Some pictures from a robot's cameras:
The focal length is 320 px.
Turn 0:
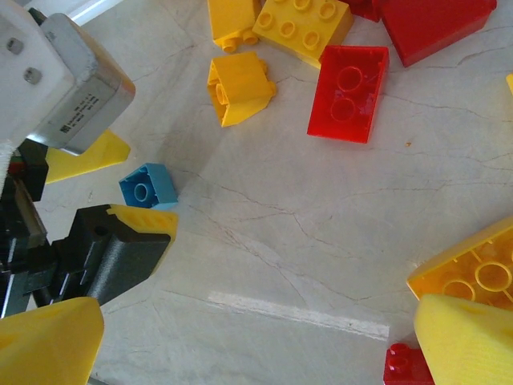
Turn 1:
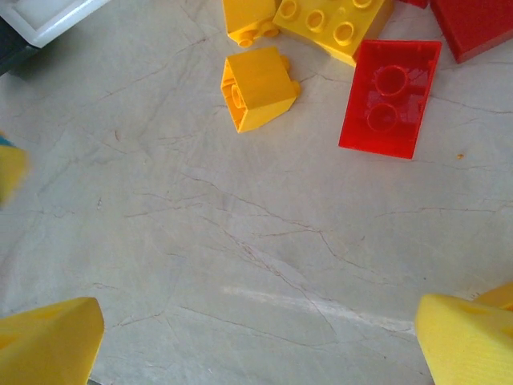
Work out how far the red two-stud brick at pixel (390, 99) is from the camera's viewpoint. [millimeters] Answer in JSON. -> {"answer_mm": 137}
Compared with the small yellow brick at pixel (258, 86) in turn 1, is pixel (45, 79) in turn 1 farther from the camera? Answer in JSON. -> {"answer": true}
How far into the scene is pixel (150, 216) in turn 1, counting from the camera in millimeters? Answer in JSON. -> {"answer_mm": 239}
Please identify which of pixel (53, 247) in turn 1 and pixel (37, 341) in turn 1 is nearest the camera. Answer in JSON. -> {"answer": "pixel (37, 341) in turn 1"}
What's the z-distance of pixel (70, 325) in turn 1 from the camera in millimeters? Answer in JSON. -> {"answer_mm": 79}
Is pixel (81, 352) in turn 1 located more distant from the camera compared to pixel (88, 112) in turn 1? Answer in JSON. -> {"answer": false}
